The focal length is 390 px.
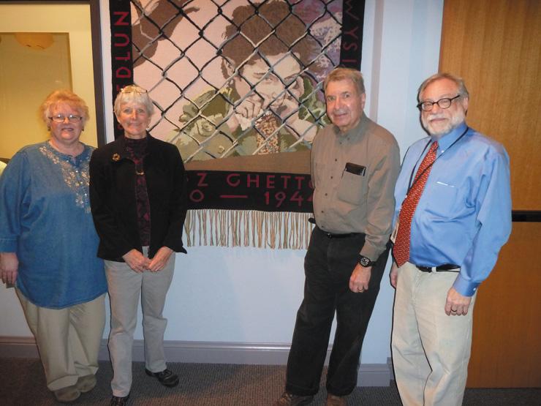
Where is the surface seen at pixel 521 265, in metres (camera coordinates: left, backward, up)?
(-1.29, -2.04, -0.32)

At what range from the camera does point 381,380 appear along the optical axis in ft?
7.09

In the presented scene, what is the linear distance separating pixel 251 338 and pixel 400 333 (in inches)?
37.5

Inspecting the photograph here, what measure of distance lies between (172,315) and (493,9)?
2.28m

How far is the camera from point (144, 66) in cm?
198

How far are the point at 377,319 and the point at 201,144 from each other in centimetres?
132

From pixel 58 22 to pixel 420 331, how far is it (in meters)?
2.31

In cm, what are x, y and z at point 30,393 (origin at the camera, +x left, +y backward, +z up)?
(123, -203, -98)

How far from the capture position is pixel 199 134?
2043 mm

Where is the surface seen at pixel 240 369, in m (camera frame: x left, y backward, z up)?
(0.18, -2.28, -0.96)

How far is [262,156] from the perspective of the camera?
2051mm

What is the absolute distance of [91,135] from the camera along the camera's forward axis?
221 centimetres

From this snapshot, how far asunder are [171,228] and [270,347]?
38.3 inches

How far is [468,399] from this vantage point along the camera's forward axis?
6.80ft

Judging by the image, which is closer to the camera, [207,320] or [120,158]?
[120,158]

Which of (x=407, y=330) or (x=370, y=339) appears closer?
(x=407, y=330)

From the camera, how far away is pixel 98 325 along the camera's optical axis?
2.01m

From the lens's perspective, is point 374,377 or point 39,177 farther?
point 374,377

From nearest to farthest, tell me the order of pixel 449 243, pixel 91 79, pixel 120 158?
pixel 449 243 < pixel 120 158 < pixel 91 79

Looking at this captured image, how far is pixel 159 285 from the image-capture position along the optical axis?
6.21 ft

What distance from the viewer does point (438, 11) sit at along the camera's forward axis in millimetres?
1901

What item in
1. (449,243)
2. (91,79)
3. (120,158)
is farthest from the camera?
(91,79)

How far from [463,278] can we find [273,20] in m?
1.45
